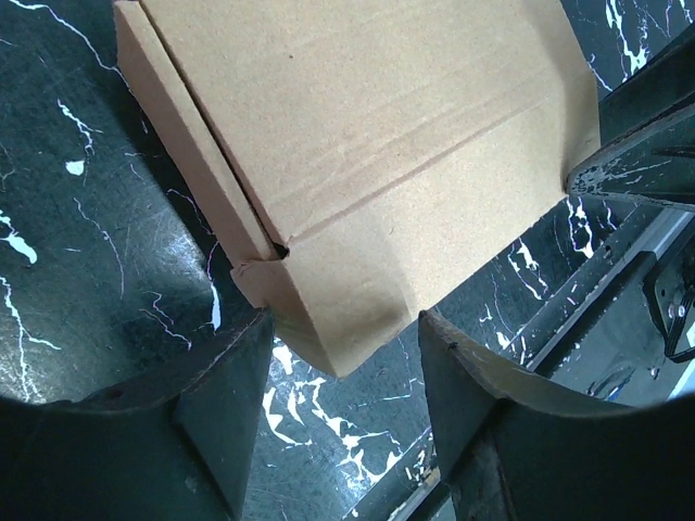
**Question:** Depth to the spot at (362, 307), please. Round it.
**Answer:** Depth: 14 centimetres.

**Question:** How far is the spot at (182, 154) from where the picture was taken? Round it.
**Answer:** Somewhere near 14 centimetres.

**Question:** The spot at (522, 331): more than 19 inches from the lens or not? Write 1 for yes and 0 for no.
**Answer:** 0

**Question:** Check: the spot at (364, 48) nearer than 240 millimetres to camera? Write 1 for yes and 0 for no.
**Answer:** 1

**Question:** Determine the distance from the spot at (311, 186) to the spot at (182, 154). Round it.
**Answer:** About 4 centimetres apart.

